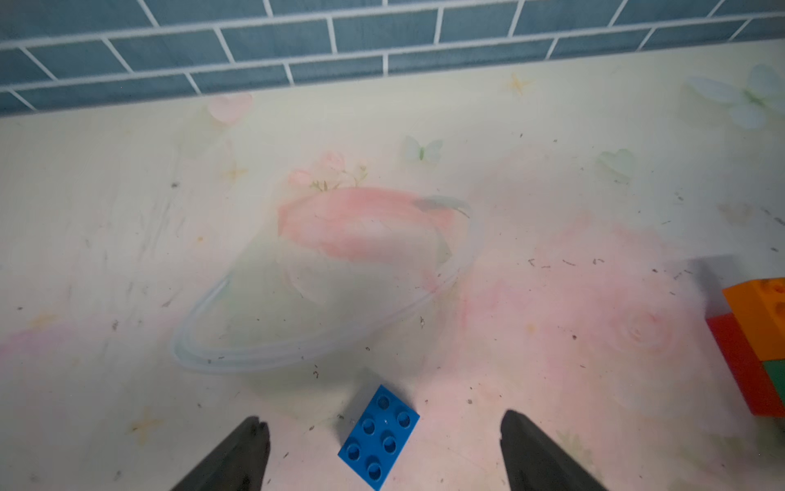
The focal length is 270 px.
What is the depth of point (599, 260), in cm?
23.6
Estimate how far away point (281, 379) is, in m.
0.21
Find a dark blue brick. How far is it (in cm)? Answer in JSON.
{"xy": [298, 38], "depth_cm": 31.1}
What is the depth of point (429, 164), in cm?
27.9
